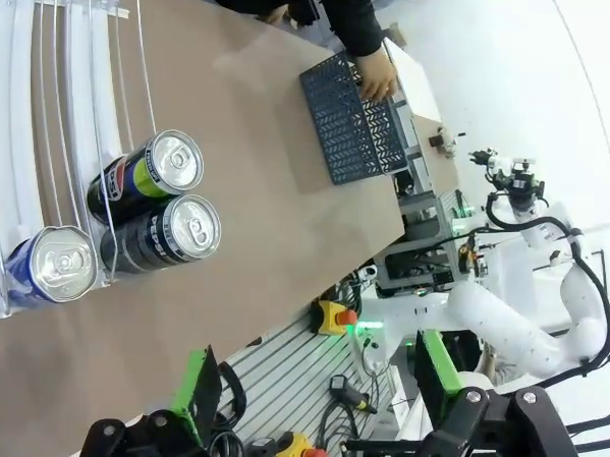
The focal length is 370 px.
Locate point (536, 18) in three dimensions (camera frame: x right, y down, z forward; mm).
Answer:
(2816, -2617, 3373)

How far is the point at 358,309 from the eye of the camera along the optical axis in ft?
3.342

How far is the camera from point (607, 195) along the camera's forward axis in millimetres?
3255

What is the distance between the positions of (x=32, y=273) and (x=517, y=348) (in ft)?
3.078

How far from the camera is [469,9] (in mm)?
3786

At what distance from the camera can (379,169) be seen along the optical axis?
2.616ft

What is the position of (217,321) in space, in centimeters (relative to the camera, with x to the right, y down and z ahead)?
(-11.9, 12.5, 47.9)

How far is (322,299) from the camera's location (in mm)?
907

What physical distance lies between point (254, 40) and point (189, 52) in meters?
0.207

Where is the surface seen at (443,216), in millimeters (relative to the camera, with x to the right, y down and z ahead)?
(1000, -94, 2532)

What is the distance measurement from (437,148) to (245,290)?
262.2 cm

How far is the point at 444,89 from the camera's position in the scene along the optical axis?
4160mm

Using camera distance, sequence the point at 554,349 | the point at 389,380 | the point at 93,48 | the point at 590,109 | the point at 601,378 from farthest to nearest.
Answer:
1. the point at 590,109
2. the point at 601,378
3. the point at 389,380
4. the point at 554,349
5. the point at 93,48

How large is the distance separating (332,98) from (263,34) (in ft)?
0.689

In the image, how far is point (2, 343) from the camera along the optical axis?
24.5cm

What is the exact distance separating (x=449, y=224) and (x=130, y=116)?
8.047 ft

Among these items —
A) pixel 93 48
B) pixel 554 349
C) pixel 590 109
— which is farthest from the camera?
pixel 590 109

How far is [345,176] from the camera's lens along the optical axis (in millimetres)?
816

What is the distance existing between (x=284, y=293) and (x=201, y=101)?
0.342 meters

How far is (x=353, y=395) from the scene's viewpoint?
912 millimetres

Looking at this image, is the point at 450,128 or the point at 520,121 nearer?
the point at 520,121

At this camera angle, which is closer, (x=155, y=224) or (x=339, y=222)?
(x=155, y=224)

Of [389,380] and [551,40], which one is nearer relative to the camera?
[389,380]
